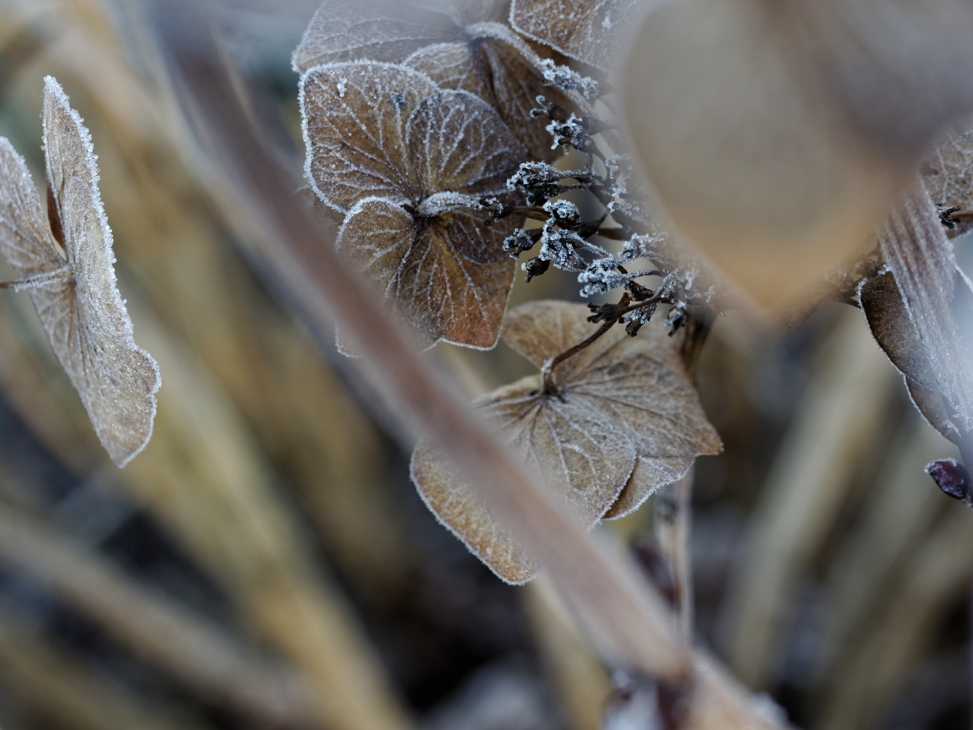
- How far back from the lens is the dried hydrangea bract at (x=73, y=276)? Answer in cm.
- Depth: 11.3 centimeters.
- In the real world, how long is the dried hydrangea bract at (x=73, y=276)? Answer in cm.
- Estimated 3.2 centimeters.
